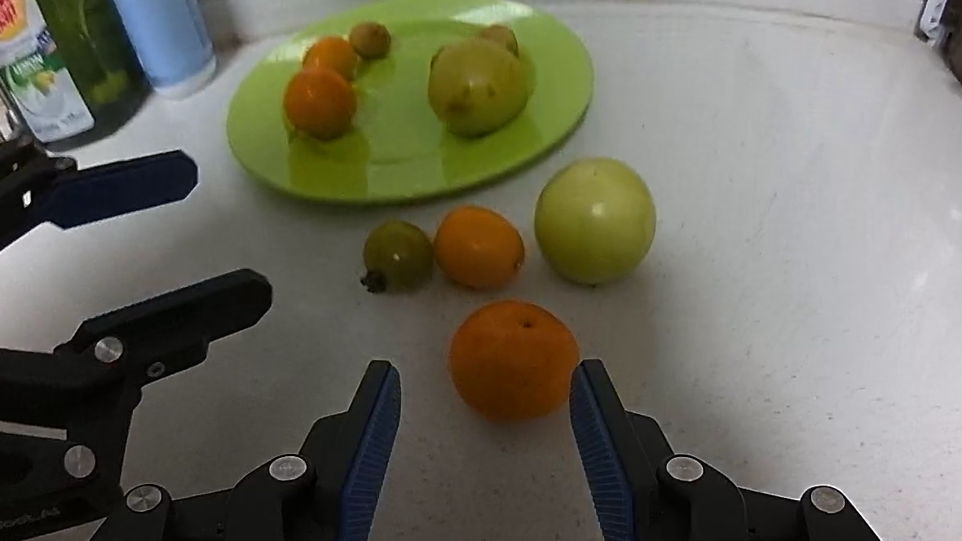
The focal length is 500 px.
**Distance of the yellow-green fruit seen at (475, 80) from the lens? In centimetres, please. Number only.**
23.0

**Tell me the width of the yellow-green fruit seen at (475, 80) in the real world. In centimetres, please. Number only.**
5.0

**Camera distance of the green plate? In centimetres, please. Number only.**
25.8

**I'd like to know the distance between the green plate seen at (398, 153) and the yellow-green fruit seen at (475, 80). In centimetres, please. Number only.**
5.8

